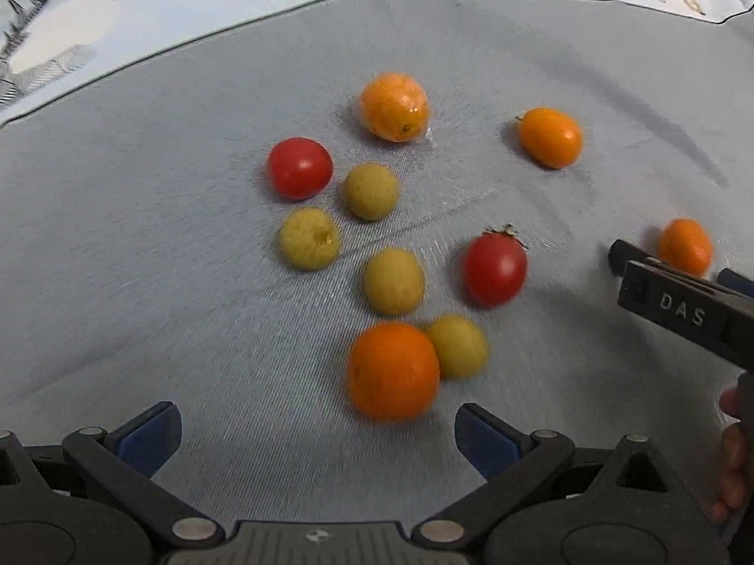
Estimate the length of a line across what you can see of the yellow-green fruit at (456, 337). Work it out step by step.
True size ≈ 2.7 cm
Edges: (448, 314), (471, 377)
Size in the image = √((471 − 448)² + (377 − 314)²) = 67 px
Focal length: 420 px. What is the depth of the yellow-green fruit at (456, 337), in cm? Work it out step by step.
Distance from the camera = focal length × true size ÷ size in the image = 420 × 2.7 ÷ 67 = 16.9 cm
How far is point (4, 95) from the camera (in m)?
0.25
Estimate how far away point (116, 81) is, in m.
0.24
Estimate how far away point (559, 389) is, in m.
0.16
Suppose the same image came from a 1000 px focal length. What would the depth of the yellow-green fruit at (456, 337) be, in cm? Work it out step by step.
Distance from the camera = focal length × true size ÷ size in the image = 1000 × 2.7 ÷ 67 = 40.3 cm
